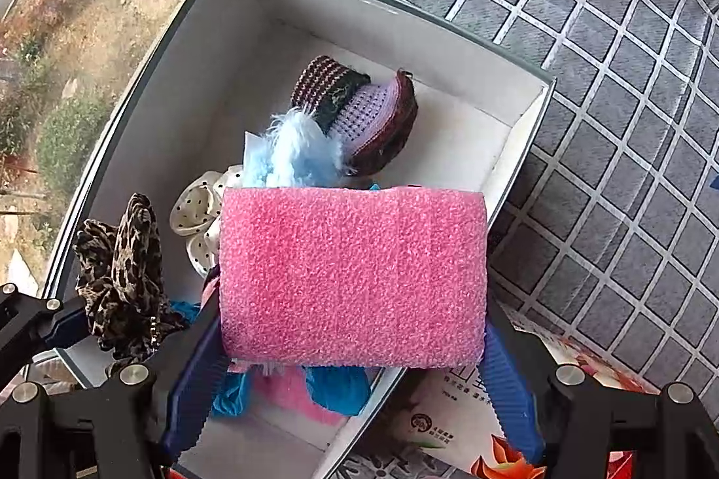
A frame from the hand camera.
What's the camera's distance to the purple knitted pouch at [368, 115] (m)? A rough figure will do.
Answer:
Somewhere near 0.23 m.
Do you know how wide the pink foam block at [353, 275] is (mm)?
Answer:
Around 45 mm across.
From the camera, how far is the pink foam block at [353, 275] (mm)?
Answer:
98 mm or so.
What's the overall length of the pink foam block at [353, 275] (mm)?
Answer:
I'd guess 69 mm.
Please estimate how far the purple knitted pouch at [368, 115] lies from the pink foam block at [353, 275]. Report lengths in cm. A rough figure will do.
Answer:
Approximately 15 cm.
